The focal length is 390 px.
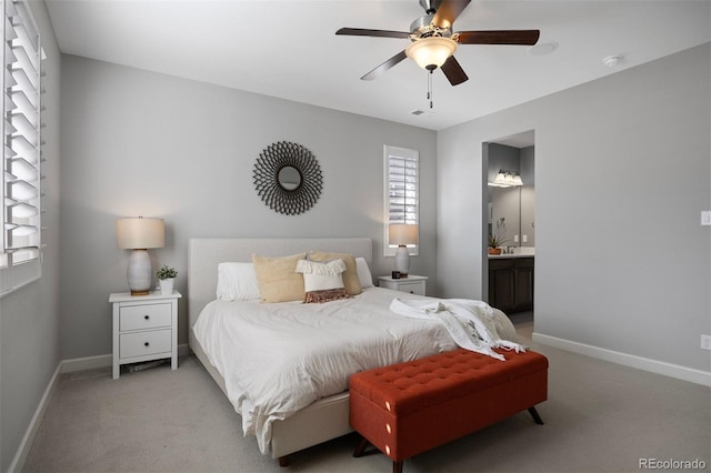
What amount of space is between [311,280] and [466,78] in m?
2.06

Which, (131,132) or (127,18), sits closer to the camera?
(127,18)

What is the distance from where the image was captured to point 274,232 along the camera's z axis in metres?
4.34

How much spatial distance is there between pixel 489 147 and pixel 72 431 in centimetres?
592

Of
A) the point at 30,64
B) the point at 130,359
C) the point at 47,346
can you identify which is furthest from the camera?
the point at 130,359

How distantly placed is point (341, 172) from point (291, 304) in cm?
207

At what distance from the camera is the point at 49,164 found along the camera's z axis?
2855 millimetres

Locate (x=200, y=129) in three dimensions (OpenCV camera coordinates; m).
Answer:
(-1.54, -1.07, 3.89)

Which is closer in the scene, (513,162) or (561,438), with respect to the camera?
(561,438)

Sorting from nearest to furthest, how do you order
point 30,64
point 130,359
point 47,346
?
point 30,64 → point 47,346 → point 130,359

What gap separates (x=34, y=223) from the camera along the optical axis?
7.41 ft

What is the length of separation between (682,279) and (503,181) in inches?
127

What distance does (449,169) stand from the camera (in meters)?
5.52

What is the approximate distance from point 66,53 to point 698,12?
489 cm

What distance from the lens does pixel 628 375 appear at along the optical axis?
11.0 ft

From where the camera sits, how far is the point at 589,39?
3.02 m

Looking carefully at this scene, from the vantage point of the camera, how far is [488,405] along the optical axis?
7.10 feet

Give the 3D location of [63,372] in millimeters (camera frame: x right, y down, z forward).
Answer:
(-2460, 1148, 3295)

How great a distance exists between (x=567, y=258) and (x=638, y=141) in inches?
50.0

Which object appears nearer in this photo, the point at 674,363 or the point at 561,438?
the point at 561,438

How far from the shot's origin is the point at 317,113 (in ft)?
15.1

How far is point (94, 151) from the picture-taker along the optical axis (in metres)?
3.44

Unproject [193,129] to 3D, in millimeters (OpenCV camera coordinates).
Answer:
(-1599, -1060, 3863)
